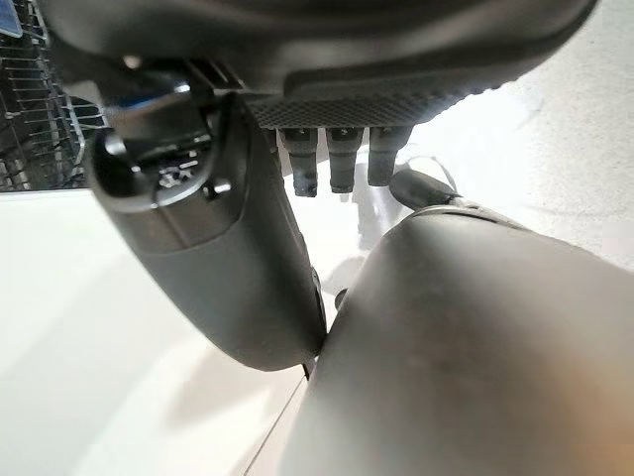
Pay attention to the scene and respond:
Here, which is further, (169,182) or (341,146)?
(341,146)

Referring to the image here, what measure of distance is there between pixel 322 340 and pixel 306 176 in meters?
0.098

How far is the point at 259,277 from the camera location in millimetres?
65

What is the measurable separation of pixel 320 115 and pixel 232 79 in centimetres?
2.5

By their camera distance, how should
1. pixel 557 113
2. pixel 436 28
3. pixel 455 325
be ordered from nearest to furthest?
pixel 436 28, pixel 455 325, pixel 557 113

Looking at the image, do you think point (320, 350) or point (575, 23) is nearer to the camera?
point (575, 23)

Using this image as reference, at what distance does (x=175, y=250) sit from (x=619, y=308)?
0.089 metres

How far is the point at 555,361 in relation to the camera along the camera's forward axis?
0.053 meters

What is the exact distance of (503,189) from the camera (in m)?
0.546

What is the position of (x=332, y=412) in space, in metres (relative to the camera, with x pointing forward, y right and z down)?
(0.067, 0.004, 0.037)

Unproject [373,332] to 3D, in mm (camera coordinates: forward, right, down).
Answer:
(75, 14, 21)

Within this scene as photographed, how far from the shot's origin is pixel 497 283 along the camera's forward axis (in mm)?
72

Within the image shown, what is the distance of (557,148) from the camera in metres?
0.531

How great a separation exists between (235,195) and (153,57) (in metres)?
0.023

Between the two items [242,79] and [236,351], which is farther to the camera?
[236,351]

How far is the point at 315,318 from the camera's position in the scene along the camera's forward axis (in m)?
0.084

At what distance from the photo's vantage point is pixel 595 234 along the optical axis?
1.825 ft

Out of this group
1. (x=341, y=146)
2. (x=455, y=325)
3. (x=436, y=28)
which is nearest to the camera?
(x=436, y=28)

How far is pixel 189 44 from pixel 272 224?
0.032 m

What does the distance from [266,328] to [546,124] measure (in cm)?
65.4

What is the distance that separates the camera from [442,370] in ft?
0.190

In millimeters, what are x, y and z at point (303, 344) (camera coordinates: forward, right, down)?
(82, -4, 27)

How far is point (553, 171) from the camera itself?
53.9 cm
